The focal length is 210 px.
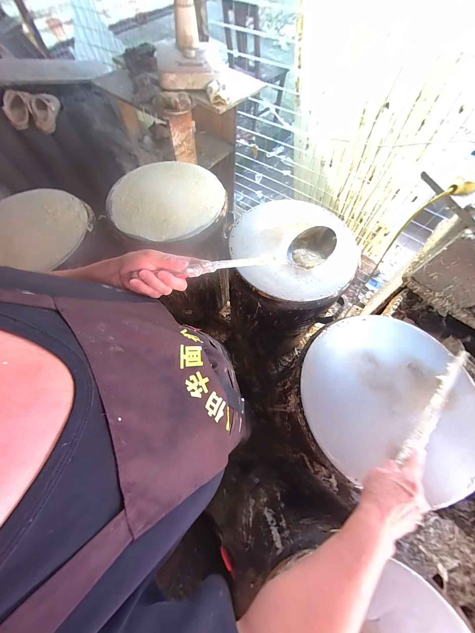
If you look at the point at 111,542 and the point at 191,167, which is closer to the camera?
the point at 111,542

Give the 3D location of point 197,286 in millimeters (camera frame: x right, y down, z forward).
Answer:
(-163, -122, 860)

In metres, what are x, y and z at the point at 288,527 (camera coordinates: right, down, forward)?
(0.106, 0.441, 0.446)

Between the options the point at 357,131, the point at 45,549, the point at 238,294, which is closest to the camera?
the point at 45,549

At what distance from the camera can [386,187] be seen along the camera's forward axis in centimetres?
118.8

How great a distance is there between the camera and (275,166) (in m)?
1.259

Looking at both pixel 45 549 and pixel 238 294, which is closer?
pixel 45 549

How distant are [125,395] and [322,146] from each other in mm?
1596

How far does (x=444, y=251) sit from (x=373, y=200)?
0.915m

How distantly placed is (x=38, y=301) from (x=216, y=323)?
1014 millimetres

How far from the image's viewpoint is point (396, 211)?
4.253ft

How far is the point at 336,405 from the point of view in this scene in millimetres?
454

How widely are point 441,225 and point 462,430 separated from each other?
2.580 feet

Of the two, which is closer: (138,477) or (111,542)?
(111,542)

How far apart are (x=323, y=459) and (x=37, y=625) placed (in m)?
0.442

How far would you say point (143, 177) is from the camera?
73.6 centimetres

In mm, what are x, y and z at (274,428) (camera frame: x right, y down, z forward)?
(176, 525, 1001)

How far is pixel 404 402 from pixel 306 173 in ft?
4.098

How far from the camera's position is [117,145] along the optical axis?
51.8 centimetres

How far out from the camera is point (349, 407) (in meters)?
0.449

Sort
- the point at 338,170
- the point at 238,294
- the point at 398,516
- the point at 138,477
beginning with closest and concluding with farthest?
1. the point at 138,477
2. the point at 398,516
3. the point at 238,294
4. the point at 338,170

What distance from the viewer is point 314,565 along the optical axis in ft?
0.839

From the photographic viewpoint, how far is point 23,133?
2.998 feet
